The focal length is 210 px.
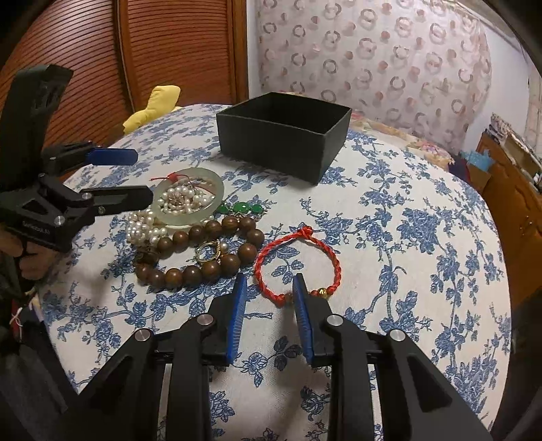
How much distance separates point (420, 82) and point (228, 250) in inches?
82.86

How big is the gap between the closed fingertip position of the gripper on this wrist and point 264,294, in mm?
9

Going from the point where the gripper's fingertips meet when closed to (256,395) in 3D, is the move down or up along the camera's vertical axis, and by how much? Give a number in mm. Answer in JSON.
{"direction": "down", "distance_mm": 56}

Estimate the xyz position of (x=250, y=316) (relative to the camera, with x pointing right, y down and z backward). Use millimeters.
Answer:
(-12, 55, -123)

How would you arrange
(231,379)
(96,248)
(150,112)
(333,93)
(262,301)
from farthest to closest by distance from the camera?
(333,93), (150,112), (96,248), (262,301), (231,379)

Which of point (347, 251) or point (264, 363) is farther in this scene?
point (347, 251)

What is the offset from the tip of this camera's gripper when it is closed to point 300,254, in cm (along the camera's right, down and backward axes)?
(2.1, -1.7, -2.4)

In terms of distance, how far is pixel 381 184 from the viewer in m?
0.214

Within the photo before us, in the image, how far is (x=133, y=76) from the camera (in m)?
0.552

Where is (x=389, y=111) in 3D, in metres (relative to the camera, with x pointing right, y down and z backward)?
(1.115, -1.100, -1.492)

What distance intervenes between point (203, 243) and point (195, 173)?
8.3 centimetres

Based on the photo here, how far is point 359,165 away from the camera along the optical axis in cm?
23.8

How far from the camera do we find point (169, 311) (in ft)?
0.399

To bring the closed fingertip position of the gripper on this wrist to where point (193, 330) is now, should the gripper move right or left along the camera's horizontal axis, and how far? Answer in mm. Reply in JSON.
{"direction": "left", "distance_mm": 30}

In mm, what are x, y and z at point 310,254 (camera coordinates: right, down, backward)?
(30, 19, -153)

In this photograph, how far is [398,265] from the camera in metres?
0.144

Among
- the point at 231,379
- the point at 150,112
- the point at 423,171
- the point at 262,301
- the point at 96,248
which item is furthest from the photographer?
the point at 150,112

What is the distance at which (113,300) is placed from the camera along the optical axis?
122 millimetres

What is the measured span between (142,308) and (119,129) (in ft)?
2.039

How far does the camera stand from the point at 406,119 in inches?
56.94

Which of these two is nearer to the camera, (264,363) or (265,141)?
(264,363)

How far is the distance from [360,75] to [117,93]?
1.881 meters

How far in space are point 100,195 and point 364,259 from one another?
19.4 centimetres

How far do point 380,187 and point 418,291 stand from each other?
0.417 feet

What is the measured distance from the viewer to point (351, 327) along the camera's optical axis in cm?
7.2

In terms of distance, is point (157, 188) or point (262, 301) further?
point (157, 188)

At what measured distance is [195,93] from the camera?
36.04 inches
